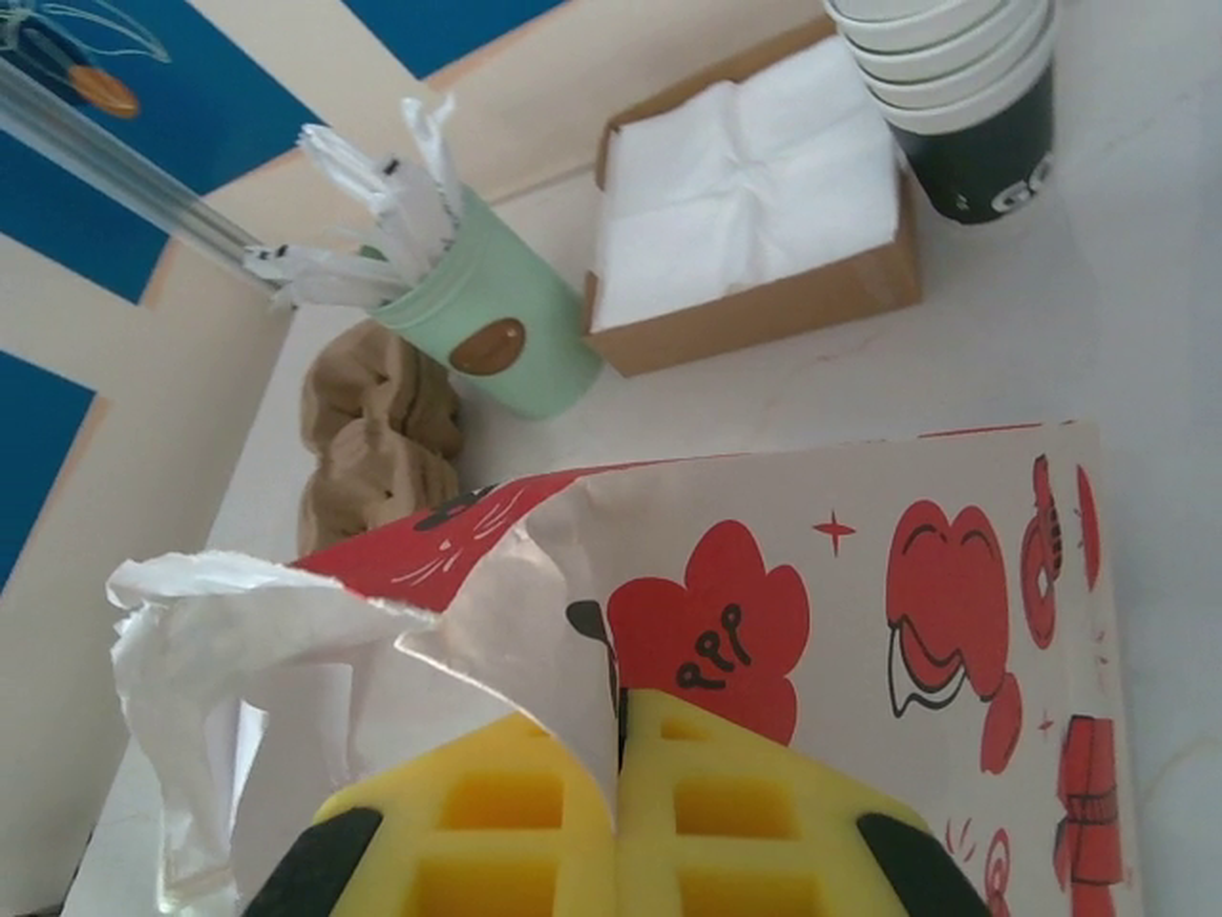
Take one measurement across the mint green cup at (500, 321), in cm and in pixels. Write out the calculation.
True size ≈ 9.5 cm
Edges: (460, 374), (546, 264)
Apparent size = √((546 - 460)² + (374 - 264)²) = 140 px
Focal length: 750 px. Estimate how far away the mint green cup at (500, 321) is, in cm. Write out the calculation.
Depth = focal length × true size / apparent size = 750 × 9.5 / 140 = 50.9 cm
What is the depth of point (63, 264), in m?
0.772
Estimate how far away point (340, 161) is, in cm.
48.6
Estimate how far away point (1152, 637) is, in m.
0.309
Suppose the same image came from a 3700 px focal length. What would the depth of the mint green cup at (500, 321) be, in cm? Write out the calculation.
Depth = focal length × true size / apparent size = 3700 × 9.5 / 140 = 251.1 cm
